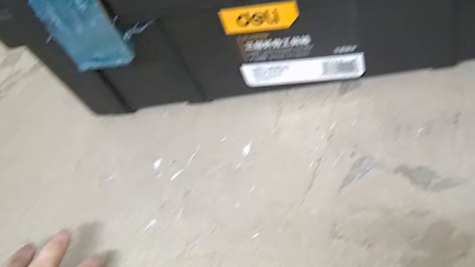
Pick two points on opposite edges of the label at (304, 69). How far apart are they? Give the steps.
Actual span ~ 8.8 cm
Edges: (242, 76), (364, 64)
Span in pixels = sqrt((364 - 242)**2 + (76 - 64)**2) = 123 px
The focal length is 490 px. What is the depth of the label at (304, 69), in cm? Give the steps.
Distance from the camera = focal length * actual span / span in pixels = 490 * 8.8 / 123 = 35.1 cm
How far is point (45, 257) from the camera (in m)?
0.313
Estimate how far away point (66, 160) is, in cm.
40.3
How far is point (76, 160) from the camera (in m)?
0.399
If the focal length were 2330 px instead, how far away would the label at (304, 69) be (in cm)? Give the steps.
Distance from the camera = focal length * actual span / span in pixels = 2330 * 8.8 / 123 = 166.7 cm
